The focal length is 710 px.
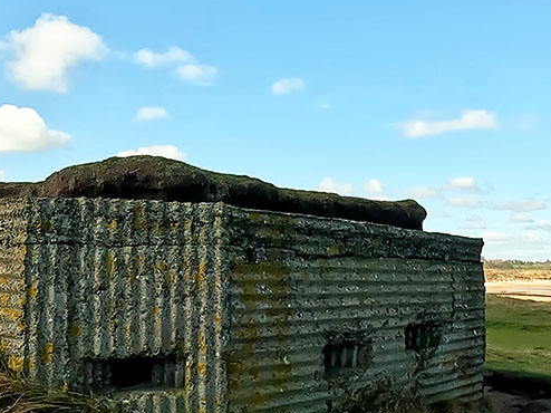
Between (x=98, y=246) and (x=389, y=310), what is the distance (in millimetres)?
3926

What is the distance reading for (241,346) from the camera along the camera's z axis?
22.6ft

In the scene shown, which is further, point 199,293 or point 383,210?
point 383,210

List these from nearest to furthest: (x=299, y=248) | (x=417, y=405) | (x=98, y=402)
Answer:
(x=98, y=402)
(x=299, y=248)
(x=417, y=405)

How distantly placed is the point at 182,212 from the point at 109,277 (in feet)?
3.00

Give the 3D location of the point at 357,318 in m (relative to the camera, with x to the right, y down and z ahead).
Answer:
(0.98, 1.34, 8.33)

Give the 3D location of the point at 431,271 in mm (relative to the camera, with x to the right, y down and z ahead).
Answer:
(2174, 916, 9776)

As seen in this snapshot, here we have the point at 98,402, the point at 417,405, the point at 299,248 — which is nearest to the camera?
the point at 98,402

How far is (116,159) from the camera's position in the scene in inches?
323

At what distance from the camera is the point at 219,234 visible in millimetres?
6831

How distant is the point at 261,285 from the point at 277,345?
0.66 meters

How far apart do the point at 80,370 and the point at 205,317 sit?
48.7 inches

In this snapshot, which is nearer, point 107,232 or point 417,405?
point 107,232

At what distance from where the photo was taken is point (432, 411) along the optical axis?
9541mm

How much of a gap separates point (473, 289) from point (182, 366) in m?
5.76

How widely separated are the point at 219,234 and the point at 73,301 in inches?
58.0

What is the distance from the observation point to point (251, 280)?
23.1 feet

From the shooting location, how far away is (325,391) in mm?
7749

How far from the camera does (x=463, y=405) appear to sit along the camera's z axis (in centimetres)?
1029

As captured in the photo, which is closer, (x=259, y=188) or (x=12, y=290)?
(x=12, y=290)

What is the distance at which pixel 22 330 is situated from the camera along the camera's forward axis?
643cm

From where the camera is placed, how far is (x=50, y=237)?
6586 mm

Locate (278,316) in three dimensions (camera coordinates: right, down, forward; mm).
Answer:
(31, 1143, 7289)
